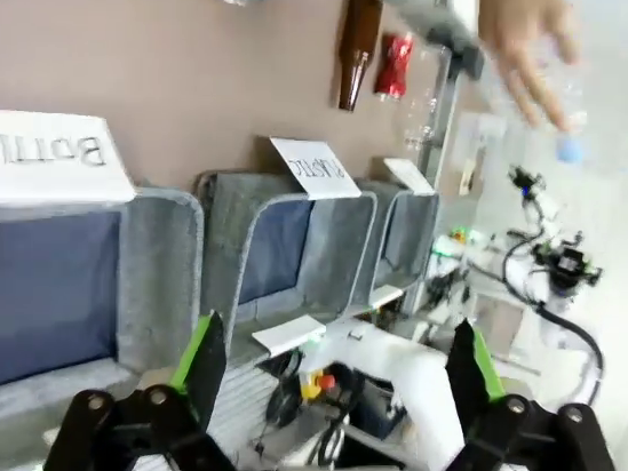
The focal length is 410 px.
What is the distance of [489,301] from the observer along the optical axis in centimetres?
261.2

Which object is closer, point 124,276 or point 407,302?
point 124,276

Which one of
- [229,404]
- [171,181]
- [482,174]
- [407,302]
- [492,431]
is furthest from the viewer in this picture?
[482,174]

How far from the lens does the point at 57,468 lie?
0.071m

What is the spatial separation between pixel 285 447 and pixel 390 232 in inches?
28.37

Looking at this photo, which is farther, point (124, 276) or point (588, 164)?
point (588, 164)

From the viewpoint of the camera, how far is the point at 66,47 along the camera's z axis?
0.286 metres

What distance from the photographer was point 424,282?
79.00 inches

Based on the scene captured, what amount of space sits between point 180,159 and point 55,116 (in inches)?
6.32

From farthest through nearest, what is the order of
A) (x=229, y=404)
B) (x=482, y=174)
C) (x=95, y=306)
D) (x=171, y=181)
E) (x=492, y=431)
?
(x=482, y=174), (x=229, y=404), (x=171, y=181), (x=95, y=306), (x=492, y=431)

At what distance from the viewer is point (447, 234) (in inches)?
83.40

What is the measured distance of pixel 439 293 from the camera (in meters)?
2.245

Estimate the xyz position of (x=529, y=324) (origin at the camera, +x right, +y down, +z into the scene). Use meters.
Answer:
(1.700, 0.704, 2.930)

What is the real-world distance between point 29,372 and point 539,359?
3.453 m

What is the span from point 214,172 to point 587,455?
0.463 meters

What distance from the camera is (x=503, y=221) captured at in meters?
3.044

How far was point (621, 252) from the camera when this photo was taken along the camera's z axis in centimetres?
260.3

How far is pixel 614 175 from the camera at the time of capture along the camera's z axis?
8.454ft

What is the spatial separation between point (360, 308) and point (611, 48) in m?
3.200

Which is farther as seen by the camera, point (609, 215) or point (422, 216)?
point (609, 215)

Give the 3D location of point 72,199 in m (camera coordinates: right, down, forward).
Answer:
(-0.169, -0.025, 0.257)

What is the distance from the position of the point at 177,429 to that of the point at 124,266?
346mm

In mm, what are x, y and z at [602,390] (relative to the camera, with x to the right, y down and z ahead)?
(2450, 1324, 2747)
